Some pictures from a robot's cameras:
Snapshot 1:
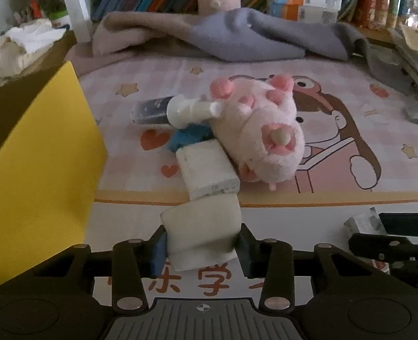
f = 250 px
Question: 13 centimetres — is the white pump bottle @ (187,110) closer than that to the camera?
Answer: nope

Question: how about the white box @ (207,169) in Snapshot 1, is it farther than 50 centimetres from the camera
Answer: nope

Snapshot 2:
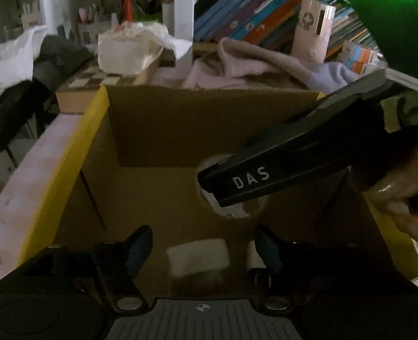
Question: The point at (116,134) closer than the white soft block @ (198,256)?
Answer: nope

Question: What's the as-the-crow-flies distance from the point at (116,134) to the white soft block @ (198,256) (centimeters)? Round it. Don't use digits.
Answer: sixteen centimetres

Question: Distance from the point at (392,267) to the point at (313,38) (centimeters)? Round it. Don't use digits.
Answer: fifty-two centimetres

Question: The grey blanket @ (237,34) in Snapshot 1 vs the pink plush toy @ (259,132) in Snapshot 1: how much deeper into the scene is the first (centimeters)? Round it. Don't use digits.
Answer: seventeen centimetres

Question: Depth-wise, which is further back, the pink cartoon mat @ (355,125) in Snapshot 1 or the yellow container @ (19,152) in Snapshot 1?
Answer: the pink cartoon mat

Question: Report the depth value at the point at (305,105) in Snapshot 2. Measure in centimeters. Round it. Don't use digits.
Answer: twenty-six centimetres

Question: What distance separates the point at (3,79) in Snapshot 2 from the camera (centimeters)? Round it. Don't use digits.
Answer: thirty-nine centimetres

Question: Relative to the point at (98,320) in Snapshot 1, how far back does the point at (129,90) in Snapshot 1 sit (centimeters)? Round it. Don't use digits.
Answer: thirty centimetres

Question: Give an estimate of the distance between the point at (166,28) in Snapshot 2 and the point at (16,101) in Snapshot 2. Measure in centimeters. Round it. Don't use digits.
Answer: thirty-four centimetres

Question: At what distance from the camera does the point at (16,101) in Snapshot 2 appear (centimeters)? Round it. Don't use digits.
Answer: thirty-nine centimetres

